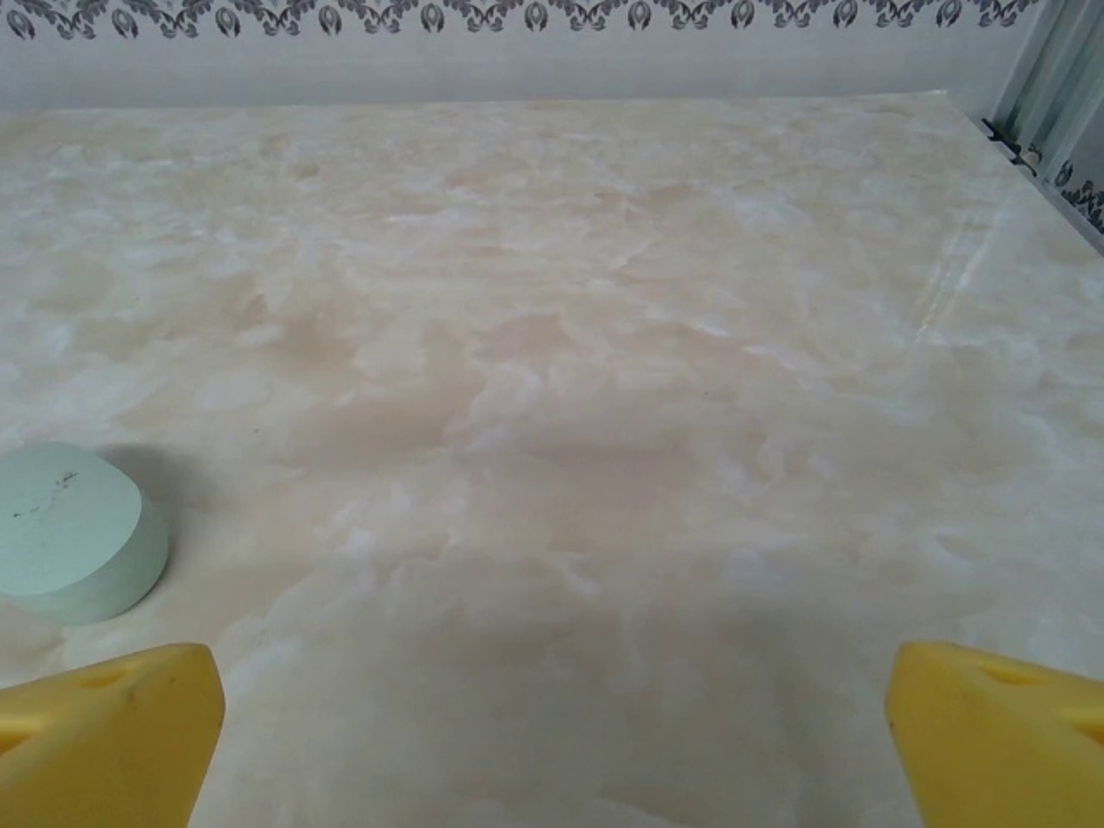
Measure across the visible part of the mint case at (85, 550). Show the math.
Actual span ≈ 4.8 cm
Edge pixels: (85, 449), (85, 623)
Span in pixels = 623 − 449 = 174 px
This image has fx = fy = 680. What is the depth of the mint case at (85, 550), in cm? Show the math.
Distance from the camera = focal length × actual span ÷ span in pixels = 680 × 4.8 ÷ 174 = 18.8 cm
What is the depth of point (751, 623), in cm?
18.3
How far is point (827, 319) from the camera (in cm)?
26.8
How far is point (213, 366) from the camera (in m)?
0.253
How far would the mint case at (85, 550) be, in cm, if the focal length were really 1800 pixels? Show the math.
Distance from the camera = focal length × actual span ÷ span in pixels = 1800 × 4.8 ÷ 174 = 49.7 cm
